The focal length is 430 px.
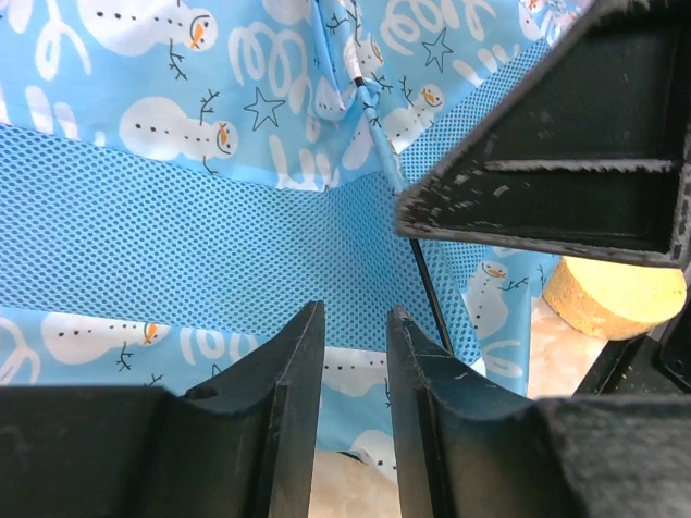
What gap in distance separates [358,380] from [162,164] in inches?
6.18

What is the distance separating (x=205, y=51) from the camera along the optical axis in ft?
0.733

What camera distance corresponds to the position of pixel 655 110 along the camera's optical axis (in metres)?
0.102

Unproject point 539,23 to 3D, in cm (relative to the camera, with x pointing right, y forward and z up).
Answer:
(14.6, 31.6, 17.7)

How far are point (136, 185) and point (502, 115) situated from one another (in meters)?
0.190

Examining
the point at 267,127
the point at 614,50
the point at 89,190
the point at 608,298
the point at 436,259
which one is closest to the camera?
the point at 614,50

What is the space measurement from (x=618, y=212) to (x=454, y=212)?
0.044m

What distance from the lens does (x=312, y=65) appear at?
235 mm

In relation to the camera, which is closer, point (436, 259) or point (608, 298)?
point (436, 259)

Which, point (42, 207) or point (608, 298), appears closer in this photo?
point (42, 207)

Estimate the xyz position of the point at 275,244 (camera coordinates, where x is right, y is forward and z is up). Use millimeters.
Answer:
(-40, 247, 8)

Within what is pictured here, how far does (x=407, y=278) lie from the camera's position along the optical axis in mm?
203

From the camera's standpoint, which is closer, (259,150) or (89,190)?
(89,190)

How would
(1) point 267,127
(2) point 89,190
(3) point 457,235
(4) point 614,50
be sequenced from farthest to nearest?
(1) point 267,127
(2) point 89,190
(3) point 457,235
(4) point 614,50

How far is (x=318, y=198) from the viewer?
0.853 ft

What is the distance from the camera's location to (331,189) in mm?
258

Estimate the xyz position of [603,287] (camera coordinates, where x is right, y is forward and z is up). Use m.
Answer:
(0.189, 0.306, -0.021)

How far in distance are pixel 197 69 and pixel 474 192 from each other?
0.567ft

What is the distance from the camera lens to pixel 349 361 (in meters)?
0.225

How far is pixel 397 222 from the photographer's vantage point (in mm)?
141

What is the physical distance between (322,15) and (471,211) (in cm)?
14.7

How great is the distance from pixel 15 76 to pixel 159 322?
0.436 feet

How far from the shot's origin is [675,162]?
0.096 meters
